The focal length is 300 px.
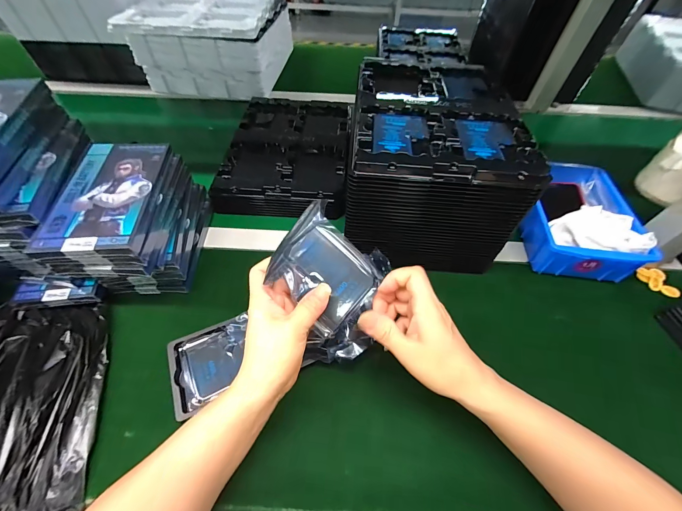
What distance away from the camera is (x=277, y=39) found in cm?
73.7

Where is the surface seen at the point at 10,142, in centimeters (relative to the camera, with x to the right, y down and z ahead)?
(-32.4, -11.1, 29.3)

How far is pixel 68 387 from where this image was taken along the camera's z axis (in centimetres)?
32.7

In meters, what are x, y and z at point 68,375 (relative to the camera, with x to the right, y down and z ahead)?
(-0.305, 0.134, 0.335)

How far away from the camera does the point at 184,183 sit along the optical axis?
1.332 feet

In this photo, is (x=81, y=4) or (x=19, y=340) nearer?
(x=19, y=340)

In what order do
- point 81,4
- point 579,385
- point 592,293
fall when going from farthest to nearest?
point 81,4, point 592,293, point 579,385

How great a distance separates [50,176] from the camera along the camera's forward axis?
0.328 meters

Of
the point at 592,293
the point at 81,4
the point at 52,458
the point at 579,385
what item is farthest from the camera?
the point at 81,4

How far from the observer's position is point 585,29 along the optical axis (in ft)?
2.004

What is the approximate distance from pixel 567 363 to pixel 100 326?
574mm

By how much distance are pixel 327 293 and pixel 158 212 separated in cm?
22.2

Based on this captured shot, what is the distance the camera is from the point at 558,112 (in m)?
0.754

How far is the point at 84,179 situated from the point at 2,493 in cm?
31.3

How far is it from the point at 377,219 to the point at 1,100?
1.370 feet

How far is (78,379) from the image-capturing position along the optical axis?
1.085 ft

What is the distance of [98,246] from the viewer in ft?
0.954

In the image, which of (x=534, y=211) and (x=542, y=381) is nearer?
(x=542, y=381)

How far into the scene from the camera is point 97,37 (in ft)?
2.217

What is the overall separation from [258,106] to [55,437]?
602mm

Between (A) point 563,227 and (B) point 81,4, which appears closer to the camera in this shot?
(A) point 563,227

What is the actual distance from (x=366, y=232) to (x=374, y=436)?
0.763 feet

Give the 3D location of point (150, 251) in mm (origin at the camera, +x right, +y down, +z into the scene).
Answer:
(-206, -4, 323)
